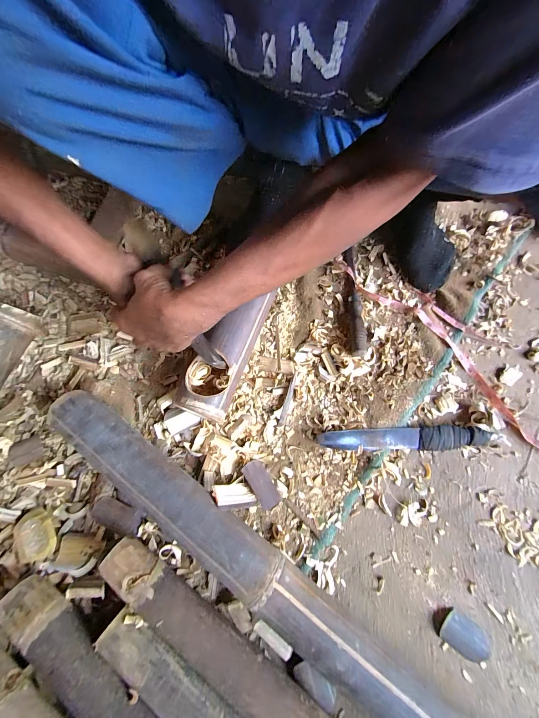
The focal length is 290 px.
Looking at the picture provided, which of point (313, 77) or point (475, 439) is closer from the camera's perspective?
point (313, 77)

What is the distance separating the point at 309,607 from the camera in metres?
0.340

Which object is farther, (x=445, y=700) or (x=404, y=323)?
(x=404, y=323)

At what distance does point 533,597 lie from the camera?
388 mm

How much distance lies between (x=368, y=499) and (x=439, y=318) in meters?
0.326

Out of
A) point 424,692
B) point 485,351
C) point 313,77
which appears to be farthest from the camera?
point 485,351

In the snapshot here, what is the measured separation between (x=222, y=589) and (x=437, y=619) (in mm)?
295

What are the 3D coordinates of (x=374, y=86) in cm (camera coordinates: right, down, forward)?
(6.8, -17.7, 18.6)

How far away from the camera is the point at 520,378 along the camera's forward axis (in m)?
0.469

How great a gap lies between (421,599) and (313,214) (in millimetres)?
509

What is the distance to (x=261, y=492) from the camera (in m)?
0.424

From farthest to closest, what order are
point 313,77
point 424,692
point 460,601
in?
point 460,601
point 424,692
point 313,77

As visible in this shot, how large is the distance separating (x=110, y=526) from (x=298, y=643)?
0.964 feet

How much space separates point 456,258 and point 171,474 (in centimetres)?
60.2

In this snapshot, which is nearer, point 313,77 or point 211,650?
point 313,77

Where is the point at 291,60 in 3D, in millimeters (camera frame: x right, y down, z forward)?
(13, -176, 168)

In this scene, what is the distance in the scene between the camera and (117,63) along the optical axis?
0.166 m

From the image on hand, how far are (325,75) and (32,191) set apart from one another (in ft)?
0.997

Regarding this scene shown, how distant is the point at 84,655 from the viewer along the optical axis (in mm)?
345

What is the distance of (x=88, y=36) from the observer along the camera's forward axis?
0.494 ft

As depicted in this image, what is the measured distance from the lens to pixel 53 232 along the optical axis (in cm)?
30.7

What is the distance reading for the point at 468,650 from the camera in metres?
0.374

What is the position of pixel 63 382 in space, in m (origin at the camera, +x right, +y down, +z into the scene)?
(-0.349, 0.040, 0.486)
